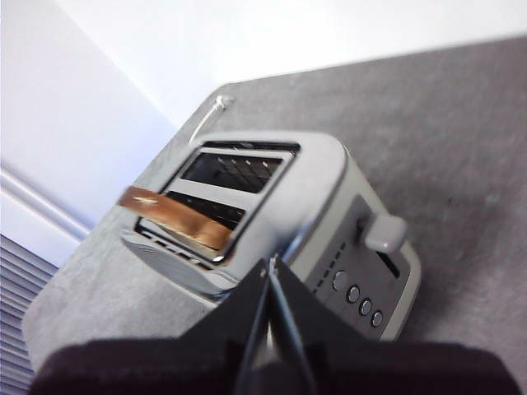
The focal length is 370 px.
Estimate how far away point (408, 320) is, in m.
0.339
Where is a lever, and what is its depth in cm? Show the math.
Pixel: (384, 233)
Endpoints: (367, 227), (404, 239)
Size in the image = sqrt((404 - 367)^2 + (239 - 227)^2) = 39 px
Physical size ≈ 2.5 cm
Depth = focal length * physical size / size in the image = 370 * 2.5 / 39 = 23.7 cm
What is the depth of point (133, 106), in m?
1.427
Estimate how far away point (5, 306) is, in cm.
125.3
